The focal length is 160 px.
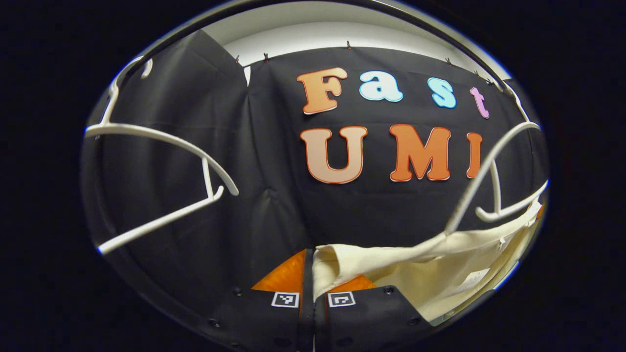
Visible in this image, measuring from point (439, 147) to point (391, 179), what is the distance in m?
0.36

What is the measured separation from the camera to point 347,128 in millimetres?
737

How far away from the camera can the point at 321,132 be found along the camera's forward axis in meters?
0.78

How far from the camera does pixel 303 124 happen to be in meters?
0.79

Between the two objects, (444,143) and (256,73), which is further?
(256,73)

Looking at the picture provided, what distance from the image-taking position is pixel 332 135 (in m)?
0.77

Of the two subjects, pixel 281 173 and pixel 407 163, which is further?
pixel 281 173

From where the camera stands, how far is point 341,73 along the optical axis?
2.298 feet

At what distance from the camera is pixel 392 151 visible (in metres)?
0.70

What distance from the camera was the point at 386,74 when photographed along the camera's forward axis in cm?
63.9

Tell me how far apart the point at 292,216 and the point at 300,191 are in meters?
0.20

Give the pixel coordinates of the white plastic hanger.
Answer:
(497, 186)

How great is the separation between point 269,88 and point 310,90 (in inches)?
11.13

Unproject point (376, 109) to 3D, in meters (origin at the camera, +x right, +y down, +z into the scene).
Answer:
(0.329, -0.401, 0.691)

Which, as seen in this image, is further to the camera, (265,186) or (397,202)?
(265,186)

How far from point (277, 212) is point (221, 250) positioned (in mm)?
446

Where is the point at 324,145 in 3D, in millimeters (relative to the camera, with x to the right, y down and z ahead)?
(61, -187, 785)

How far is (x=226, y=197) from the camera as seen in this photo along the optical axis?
2.019 ft
